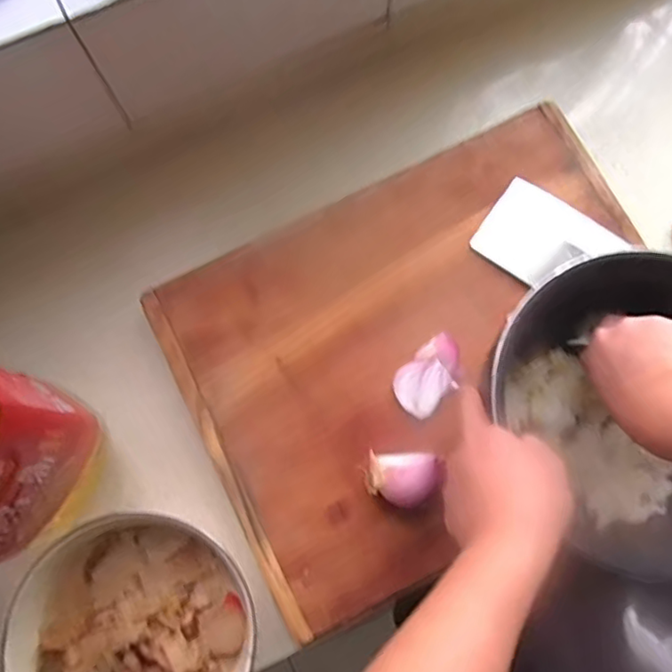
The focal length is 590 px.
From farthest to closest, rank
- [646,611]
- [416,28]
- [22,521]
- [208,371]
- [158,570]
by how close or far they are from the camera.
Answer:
[416,28]
[208,371]
[158,570]
[22,521]
[646,611]

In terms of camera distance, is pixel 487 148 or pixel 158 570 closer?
pixel 158 570

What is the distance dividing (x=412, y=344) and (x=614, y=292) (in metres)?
0.193

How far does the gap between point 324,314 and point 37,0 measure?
1.196ft

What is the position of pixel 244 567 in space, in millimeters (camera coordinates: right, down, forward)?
(-87, 219, 561)

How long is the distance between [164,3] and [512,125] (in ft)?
1.223

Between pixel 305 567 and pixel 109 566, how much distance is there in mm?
175

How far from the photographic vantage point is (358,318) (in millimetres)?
606

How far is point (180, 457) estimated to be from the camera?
23.53 inches

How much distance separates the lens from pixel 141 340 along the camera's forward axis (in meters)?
0.632

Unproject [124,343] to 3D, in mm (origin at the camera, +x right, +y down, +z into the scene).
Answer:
(-226, 8, 632)

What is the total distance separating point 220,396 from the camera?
579 mm

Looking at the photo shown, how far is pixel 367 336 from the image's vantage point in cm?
60.2

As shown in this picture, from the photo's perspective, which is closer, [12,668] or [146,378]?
[12,668]

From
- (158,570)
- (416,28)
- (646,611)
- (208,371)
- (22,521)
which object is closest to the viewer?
(646,611)

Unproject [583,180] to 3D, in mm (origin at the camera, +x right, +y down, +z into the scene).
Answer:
(261, -164, 625)

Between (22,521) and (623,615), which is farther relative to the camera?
(22,521)

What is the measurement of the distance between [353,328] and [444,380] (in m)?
0.106

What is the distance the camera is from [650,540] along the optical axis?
50.3 centimetres

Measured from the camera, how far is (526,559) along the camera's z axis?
1.102ft

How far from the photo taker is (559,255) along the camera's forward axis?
60.3cm

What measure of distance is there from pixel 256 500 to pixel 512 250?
0.356 meters

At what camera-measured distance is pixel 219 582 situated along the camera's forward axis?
52.3cm
